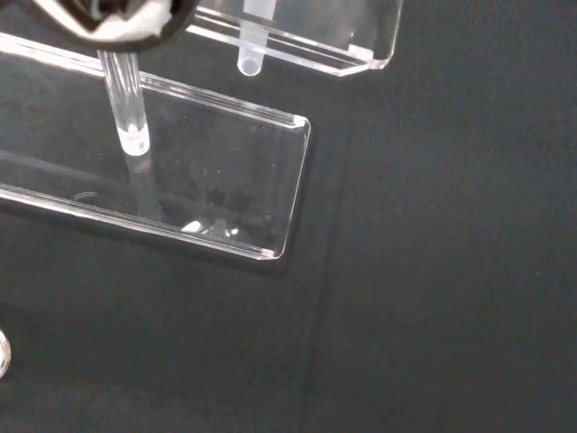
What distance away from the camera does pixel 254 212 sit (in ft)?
1.085

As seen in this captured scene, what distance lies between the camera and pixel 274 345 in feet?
1.011

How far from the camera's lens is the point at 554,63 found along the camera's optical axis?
1.360ft

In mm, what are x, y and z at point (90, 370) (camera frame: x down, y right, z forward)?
(79, -104, 287)

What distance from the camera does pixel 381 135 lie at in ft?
1.202

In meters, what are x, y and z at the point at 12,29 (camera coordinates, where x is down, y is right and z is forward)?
(-0.116, -0.172, 0.342)

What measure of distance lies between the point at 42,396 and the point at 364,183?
8.56 inches

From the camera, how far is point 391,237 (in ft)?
1.126

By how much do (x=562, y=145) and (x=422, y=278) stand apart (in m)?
0.151

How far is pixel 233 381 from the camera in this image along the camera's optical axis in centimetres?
29.8

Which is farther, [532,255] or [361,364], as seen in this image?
[532,255]

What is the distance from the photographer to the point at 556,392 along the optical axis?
0.330m

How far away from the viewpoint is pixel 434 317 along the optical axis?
33.1 centimetres

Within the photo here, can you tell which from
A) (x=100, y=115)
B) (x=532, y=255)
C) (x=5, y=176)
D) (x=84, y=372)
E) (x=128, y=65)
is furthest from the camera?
(x=532, y=255)

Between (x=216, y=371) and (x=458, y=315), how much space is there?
14.8cm

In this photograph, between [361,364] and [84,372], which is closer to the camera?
[84,372]

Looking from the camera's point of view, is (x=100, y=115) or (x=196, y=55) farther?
(x=196, y=55)

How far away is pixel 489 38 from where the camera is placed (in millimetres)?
411

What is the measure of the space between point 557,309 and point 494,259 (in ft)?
0.162

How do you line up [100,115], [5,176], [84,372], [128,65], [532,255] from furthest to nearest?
[532,255] > [100,115] > [5,176] > [84,372] > [128,65]

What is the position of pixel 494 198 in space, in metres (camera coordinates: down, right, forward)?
(-0.013, 0.135, 0.367)

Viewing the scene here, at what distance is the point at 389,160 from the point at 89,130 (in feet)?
0.615

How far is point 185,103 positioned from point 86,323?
14.4 centimetres
